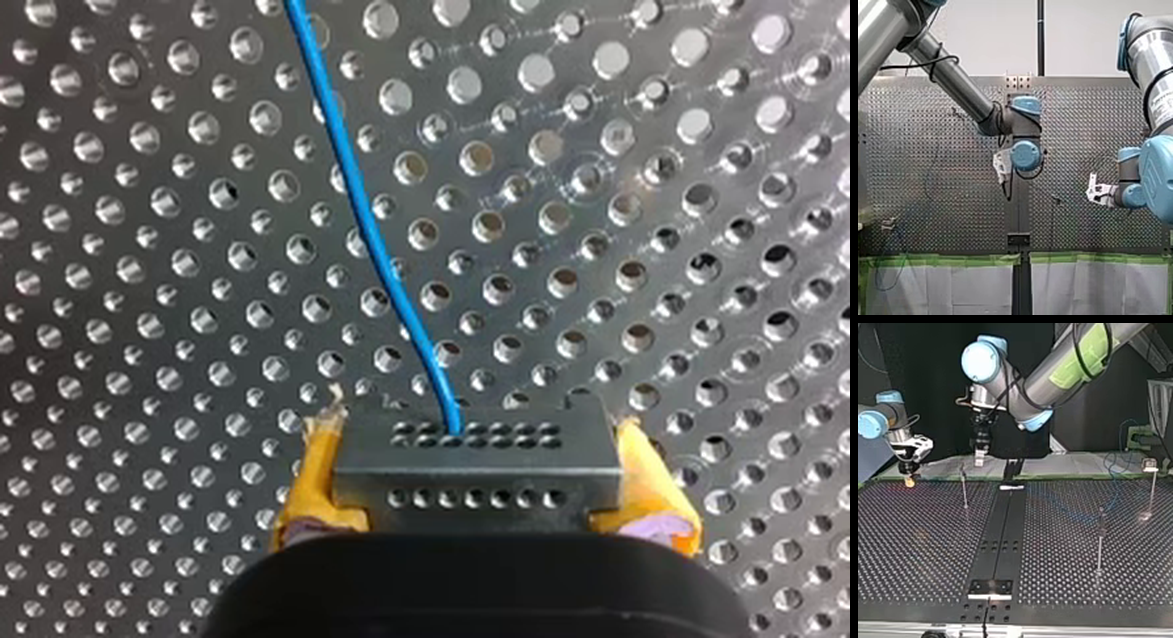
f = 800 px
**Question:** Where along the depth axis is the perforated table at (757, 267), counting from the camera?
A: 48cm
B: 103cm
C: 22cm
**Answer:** C

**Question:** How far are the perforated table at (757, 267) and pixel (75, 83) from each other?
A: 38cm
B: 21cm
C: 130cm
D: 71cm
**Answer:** B

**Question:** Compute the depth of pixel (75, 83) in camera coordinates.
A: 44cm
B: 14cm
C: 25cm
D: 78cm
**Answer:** C

